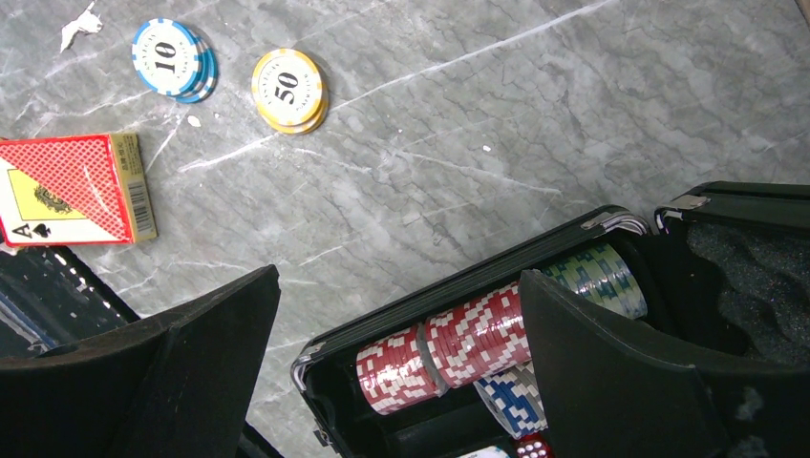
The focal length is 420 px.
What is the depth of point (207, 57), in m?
0.230
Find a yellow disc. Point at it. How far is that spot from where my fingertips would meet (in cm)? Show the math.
Where the fingertips would meet: pixel (396, 279), depth ~ 14.9 cm
Yellow disc: pixel (287, 81), depth ~ 22.2 cm
Ahead = object depth - fingertip depth = 22.2 - 14.9 = 7.3 cm
Right of the fingertips ~ -6.1 cm
Down from the fingertips ~ -9.7 cm
Straight-line distance = sqrt(ahead**2 + right**2 + down**2) = sqrt(7.3**2 + (-6.1)**2 + (-9.7)**2) = 13.6 cm
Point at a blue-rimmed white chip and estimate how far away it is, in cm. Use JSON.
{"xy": [167, 57], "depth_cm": 22.7}
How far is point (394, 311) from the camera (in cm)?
23.7
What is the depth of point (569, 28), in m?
0.206
